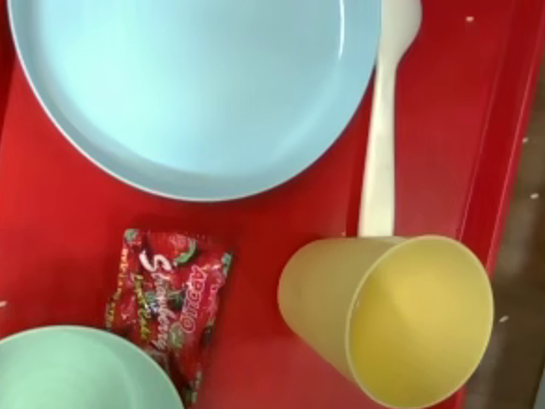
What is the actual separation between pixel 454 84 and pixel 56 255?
0.247 meters

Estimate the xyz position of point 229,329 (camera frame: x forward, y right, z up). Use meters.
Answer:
(0.325, -0.024, -0.068)

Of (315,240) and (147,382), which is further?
(315,240)

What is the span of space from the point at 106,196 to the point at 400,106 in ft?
0.572

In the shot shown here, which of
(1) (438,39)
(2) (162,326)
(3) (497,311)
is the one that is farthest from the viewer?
(3) (497,311)

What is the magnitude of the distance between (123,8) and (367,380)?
0.207 m

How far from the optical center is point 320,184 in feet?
1.130

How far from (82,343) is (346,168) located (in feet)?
0.565

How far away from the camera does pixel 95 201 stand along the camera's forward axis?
0.953 ft

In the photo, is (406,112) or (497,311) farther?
(497,311)

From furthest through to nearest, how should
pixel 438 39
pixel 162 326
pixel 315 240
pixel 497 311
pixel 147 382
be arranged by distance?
pixel 497 311 → pixel 438 39 → pixel 315 240 → pixel 162 326 → pixel 147 382

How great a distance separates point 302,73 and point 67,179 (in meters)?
0.135

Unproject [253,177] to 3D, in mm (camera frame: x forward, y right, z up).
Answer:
(313, -11, 13)

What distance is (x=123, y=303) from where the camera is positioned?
0.962ft

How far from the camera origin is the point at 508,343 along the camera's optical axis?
41.4 centimetres

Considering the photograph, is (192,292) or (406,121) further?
(406,121)

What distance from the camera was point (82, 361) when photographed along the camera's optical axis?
0.285 metres

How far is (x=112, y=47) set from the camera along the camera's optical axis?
288mm

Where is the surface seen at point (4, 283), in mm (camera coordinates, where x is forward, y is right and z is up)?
(272, -129, -38)

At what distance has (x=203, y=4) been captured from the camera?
1.008 ft

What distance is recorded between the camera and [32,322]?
0.278 m

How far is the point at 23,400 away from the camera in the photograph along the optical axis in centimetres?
27.6

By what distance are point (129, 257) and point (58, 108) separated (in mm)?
79
